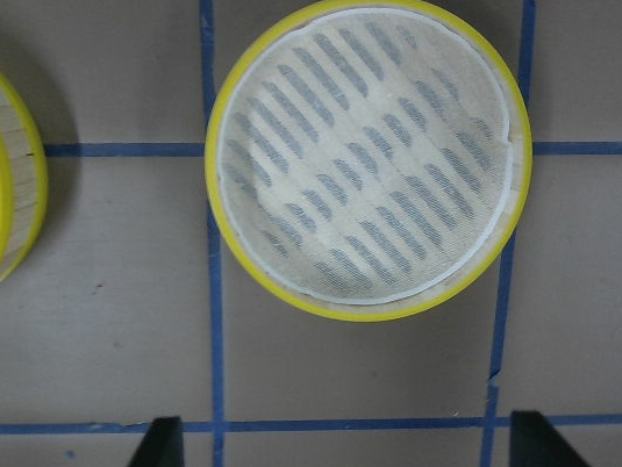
depth from camera for the spot at pixel <531, 8> Answer: I'd estimate 0.401 meters.
Who is nearer to the camera, the spot at pixel <506, 218> or the spot at pixel <323, 430>? Answer: The spot at pixel <506, 218>, by the look of it.
The spot at pixel <323, 137> — depth? Answer: 0.398 meters, roughly.
Answer this for the image: the spot at pixel <154, 354> closer to the camera than the spot at pixel <503, 136>? Answer: no
How far is the spot at pixel <503, 136> away from the spot at pixel <506, 218>? Answer: I get 0.059 meters.
